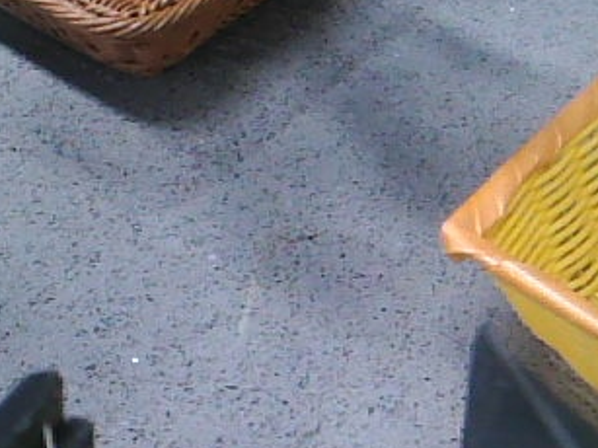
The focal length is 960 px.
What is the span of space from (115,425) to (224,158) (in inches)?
6.14

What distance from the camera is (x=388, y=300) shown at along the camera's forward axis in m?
0.419

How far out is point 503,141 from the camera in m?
0.491

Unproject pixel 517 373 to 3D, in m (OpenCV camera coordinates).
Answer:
(0.024, 0.016, 0.108)

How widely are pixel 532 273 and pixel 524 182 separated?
56 millimetres

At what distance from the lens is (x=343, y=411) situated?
0.381 meters

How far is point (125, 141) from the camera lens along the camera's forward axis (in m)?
0.484

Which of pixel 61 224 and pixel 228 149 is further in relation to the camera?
pixel 228 149

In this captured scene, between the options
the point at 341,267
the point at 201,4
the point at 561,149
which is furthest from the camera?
the point at 201,4

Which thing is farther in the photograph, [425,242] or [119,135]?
[119,135]

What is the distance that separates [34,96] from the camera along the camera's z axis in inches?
20.01

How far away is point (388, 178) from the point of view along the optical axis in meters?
0.471

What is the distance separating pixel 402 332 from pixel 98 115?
20.1cm

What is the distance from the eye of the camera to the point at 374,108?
1.662 ft

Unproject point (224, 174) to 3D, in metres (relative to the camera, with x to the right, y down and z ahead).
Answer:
(-0.037, -0.025, 0.471)

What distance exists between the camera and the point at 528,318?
1.128ft

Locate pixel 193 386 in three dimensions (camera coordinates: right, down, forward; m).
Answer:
(-0.042, 0.065, 0.386)

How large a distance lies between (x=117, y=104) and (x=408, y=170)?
0.157 meters

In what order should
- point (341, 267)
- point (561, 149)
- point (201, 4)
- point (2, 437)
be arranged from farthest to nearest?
point (201, 4), point (341, 267), point (561, 149), point (2, 437)

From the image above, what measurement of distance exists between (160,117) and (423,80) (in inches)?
5.70

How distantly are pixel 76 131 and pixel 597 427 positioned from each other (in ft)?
1.390

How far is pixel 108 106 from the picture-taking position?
0.503 meters

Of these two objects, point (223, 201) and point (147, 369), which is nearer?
point (147, 369)
